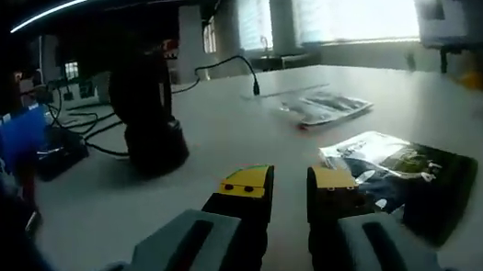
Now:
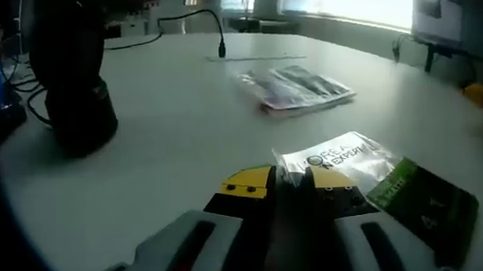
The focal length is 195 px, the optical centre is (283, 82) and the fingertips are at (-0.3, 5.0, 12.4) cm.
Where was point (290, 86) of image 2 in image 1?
[318, 108]
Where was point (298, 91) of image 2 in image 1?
[325, 110]
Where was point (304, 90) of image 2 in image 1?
[330, 109]
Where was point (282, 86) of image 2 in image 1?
[313, 108]
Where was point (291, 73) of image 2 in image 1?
[317, 98]
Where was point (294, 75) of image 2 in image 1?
[321, 99]
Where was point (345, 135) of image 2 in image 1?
[366, 133]
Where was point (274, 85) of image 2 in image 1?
[306, 109]
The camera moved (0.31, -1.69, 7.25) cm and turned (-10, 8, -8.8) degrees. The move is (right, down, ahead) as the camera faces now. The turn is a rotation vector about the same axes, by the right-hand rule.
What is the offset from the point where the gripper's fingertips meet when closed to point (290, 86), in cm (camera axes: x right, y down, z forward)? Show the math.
In image 1: (318, 108)
Lens distortion: small
With the camera's turn undone = (318, 108) rotated by (10, -8, 8.8) degrees = (289, 77)
Shift in y = 77 - 86 = -9 px, too small to triangulate
Depth ~ 32.7 cm
Right of the camera = (x - centre x) * depth / focal length = (290 - 283) * 32.7 / 195 = 1.2 cm
Down from the camera = (y - centre y) * depth / focal length = (86 - 82) * 32.7 / 195 = 0.7 cm
Offset = (right, down, depth) - fingertips = (1.2, 0.7, 32.7) - (-0.3, 5.0, 12.4) = (1.5, -4.3, 20.3) cm
Would the fingertips close on that exact spot? no
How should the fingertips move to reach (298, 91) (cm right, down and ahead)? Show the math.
In image 1: (325, 110)
Lens distortion: too large to triangulate
Depth ~ 31.3 cm
Right of the camera = (x - centre x) * depth / focal length = (298 - 283) * 31.3 / 195 = 2.4 cm
Down from the camera = (y - centre y) * depth / focal length = (91 - 82) * 31.3 / 195 = 1.4 cm
Offset = (right, down, depth) - fingertips = (2.4, 1.4, 31.3) - (-0.3, 5.0, 12.4) = (2.7, -3.6, 18.9) cm
Would the fingertips close on that exact spot? no
